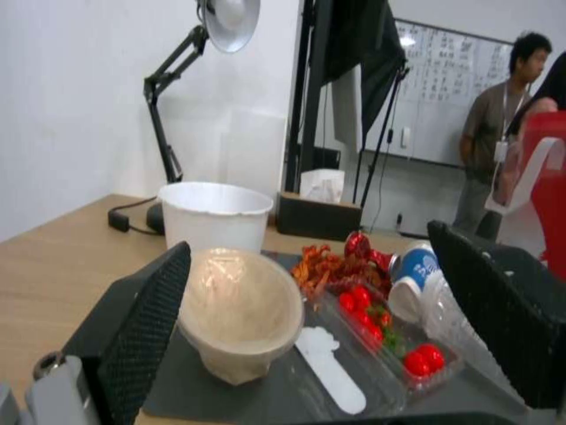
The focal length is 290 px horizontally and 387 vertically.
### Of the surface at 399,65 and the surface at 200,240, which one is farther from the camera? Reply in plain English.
Ranking the surface at 200,240 and the surface at 399,65 by depth, the farther comes out as the surface at 399,65.

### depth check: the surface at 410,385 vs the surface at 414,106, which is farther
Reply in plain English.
Comparing the surface at 414,106 and the surface at 410,385, the more distant object is the surface at 414,106.

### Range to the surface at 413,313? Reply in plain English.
The distance from the camera to the surface at 413,313 is 444 mm.

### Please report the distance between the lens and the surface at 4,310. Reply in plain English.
The range from the camera to the surface at 4,310 is 342 mm.

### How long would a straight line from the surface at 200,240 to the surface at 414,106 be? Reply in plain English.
The surface at 414,106 lies at a distance from the surface at 200,240 of about 2599 mm.

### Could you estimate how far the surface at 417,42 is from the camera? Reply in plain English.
The camera sees the surface at 417,42 at a depth of 2478 mm.

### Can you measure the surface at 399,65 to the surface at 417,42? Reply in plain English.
In the real scene, the surface at 399,65 and the surface at 417,42 are separated by 1304 mm, point to point.

